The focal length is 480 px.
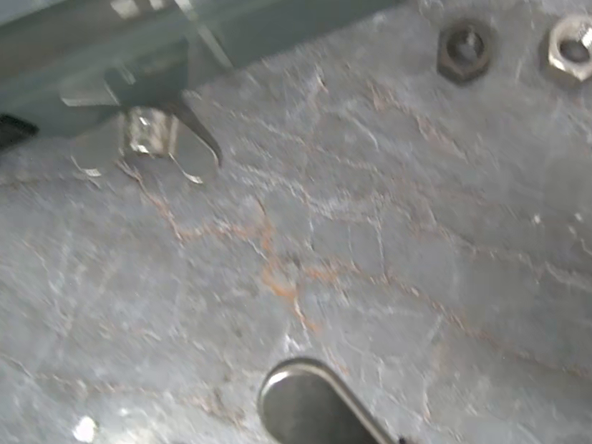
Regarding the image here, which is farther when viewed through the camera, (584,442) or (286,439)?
(584,442)

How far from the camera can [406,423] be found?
0.18 m

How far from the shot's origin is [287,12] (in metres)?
0.18

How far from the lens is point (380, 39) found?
203 millimetres

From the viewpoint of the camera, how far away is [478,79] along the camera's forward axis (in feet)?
0.63

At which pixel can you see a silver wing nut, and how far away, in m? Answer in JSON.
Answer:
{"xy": [326, 425], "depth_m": 0.086}

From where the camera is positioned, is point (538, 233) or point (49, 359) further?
point (49, 359)

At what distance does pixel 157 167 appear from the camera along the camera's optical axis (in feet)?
0.71

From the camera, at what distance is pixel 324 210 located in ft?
0.65

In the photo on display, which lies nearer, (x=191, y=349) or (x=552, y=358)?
(x=552, y=358)

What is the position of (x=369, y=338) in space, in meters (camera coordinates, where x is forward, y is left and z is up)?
(0.188, -0.030, -0.042)

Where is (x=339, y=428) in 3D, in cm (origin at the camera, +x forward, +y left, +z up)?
(8.6, -0.8, -3.4)

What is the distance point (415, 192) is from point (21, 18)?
7.65 inches

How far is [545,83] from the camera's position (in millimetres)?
186

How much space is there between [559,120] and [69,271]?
21.1 centimetres

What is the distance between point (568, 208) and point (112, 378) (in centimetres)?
19.2

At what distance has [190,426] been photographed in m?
0.20

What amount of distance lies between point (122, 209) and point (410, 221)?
122 millimetres
